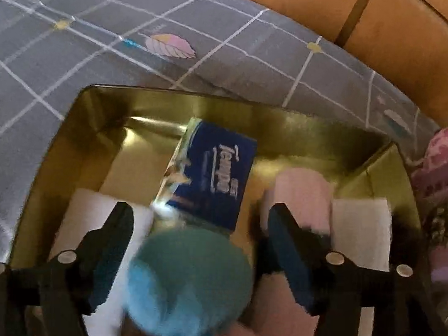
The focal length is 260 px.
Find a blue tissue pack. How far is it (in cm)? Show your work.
Pixel: (205, 178)
Edge pixels: (168, 164), (245, 185)
Apparent size = √((245 − 168)² + (185 − 164)²) = 80 px
Physical size ≈ 5.2 cm
Distance = focal length × physical size / apparent size = 260 × 5.2 / 80 = 16.9 cm
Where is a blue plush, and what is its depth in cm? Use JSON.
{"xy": [189, 286], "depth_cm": 9.2}
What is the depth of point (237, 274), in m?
0.113
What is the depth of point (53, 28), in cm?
30.1
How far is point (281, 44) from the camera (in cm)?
33.7
